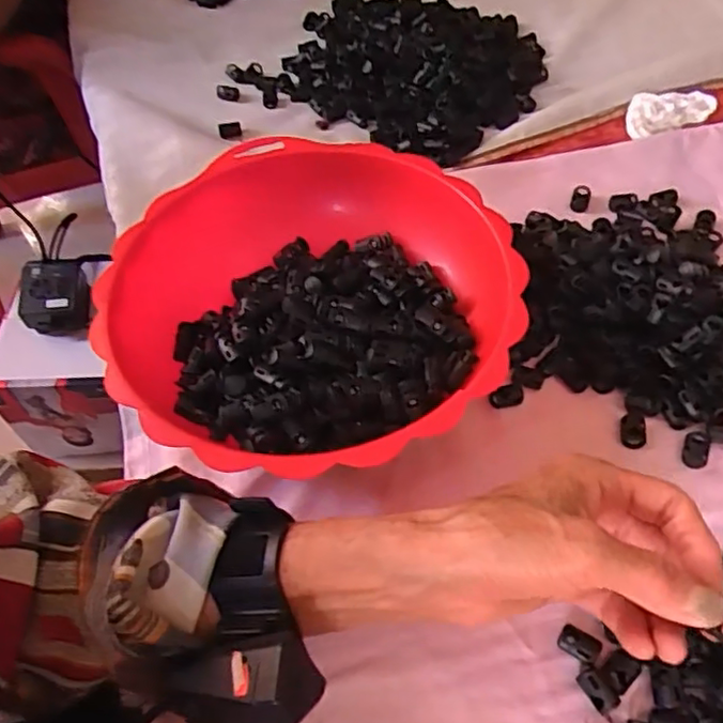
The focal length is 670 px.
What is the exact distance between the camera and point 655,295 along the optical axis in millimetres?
422

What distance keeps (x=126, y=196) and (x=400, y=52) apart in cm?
27.1

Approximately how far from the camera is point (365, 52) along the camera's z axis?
609 millimetres

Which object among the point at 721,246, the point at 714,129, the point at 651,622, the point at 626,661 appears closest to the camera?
the point at 651,622

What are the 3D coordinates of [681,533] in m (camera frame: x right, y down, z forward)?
(0.137, 0.074, 0.288)

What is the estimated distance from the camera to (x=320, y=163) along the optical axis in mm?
461

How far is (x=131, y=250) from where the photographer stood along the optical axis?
0.415 meters

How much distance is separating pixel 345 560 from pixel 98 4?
2.190ft

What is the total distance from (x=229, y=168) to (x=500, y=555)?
1.045ft

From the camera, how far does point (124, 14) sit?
0.686 m

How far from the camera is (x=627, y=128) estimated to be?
558mm

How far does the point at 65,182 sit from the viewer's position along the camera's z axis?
0.852 m

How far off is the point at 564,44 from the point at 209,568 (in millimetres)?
576

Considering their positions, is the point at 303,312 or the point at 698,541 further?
the point at 303,312

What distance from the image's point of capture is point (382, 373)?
0.373 m

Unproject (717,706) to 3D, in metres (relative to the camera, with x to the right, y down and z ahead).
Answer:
(0.164, 0.159, 0.309)

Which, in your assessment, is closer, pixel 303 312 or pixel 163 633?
pixel 163 633

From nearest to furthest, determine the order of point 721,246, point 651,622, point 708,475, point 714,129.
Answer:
point 651,622
point 708,475
point 721,246
point 714,129

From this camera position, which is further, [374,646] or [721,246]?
[721,246]

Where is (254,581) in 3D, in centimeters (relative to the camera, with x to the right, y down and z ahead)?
(-4.8, 9.9, 30.3)

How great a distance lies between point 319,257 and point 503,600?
27.9 cm

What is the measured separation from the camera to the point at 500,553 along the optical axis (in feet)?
0.865

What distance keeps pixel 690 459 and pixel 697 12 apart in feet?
1.577
